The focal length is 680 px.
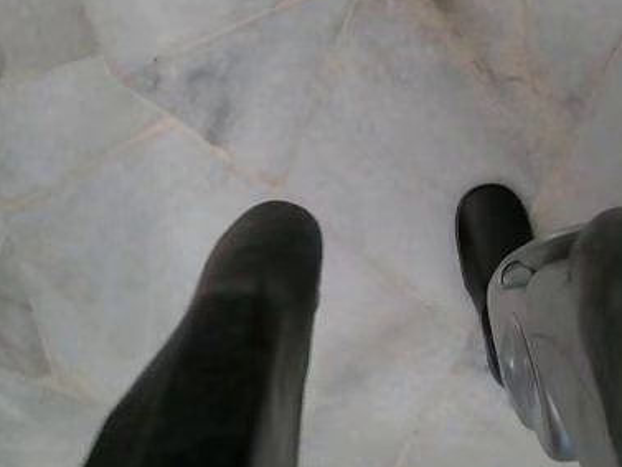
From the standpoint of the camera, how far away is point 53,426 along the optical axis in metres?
0.743

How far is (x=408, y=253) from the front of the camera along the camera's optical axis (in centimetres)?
63.7

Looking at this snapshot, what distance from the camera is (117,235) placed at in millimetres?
697

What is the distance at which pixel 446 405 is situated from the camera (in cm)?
65.4

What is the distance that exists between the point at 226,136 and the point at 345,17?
6.23 inches

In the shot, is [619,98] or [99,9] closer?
[619,98]

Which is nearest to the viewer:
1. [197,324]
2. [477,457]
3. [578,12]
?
[197,324]

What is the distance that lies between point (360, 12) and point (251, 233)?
567 millimetres

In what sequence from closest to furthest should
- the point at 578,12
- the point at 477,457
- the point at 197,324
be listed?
the point at 197,324
the point at 578,12
the point at 477,457

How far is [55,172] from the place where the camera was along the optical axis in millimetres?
704

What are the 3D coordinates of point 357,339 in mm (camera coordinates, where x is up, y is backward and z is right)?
(-102, -660, 46)

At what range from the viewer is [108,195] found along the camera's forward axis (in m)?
0.694

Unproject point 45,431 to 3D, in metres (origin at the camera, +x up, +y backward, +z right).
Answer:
(-0.205, -0.746, -0.272)

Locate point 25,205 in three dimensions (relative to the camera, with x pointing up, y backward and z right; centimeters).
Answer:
(2.9, -71.5, -28.1)

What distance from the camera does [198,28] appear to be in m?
0.653

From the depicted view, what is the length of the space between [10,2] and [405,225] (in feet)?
1.437

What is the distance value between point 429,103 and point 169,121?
0.250 metres

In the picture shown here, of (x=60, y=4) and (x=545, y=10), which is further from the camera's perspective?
(x=60, y=4)

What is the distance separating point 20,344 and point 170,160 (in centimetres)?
25.2

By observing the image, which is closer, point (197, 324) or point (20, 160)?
point (197, 324)

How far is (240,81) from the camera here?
650mm

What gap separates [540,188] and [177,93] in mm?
355

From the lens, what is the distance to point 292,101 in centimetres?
64.1
